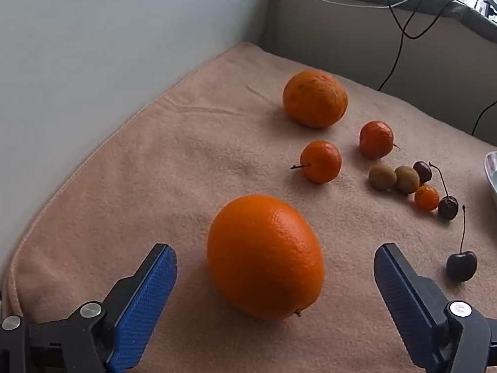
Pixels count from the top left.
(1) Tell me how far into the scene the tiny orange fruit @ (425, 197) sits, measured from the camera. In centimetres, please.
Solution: Estimated at 27 centimetres.
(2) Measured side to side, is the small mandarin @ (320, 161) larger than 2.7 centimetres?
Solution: yes
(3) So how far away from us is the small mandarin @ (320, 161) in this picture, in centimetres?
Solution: Looks like 26 centimetres.
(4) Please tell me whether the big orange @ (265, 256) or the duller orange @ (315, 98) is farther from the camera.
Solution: The duller orange, I'd say.
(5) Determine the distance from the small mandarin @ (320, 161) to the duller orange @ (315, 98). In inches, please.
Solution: Around 3 inches.
